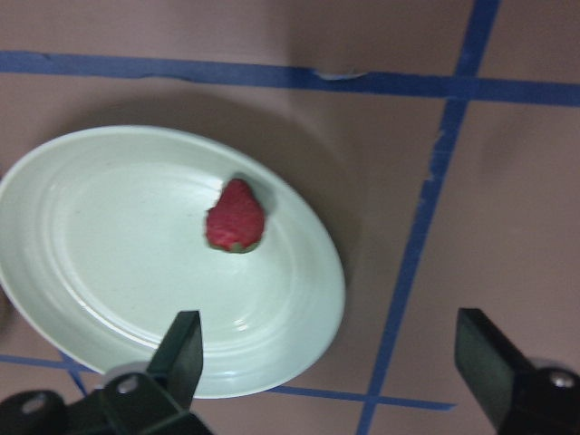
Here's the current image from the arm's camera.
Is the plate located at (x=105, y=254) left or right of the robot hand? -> left
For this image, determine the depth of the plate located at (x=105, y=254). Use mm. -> 246
